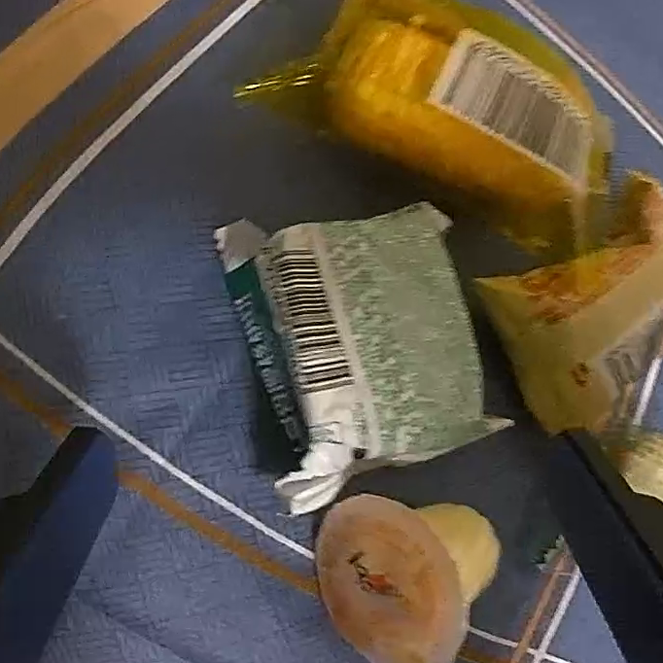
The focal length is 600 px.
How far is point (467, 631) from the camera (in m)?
0.153
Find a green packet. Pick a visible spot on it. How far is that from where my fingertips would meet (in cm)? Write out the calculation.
Where the fingertips would meet: at (326, 429), depth ≈ 13.1 cm
Green packet: at (355, 318), depth ≈ 13.8 cm
Forward = object depth − fingertip depth = 13.8 − 13.1 = 0.7 cm
Right of the fingertips ≈ 0.7 cm
Down from the fingertips ≈ -2.4 cm
Total distance = √(forward² + right² + down²) = √(0.7² + 0.7² + (-2.4)²) = 2.6 cm
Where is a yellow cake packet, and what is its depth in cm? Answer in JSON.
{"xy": [440, 86], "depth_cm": 14.4}
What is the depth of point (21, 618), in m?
0.065
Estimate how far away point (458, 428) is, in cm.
14.1
